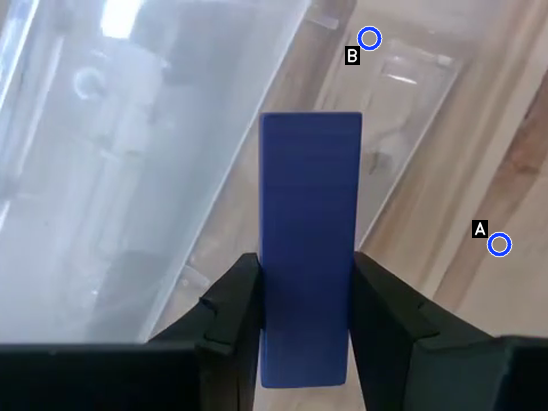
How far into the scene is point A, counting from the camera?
17.1 cm.

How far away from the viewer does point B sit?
17.4 cm.

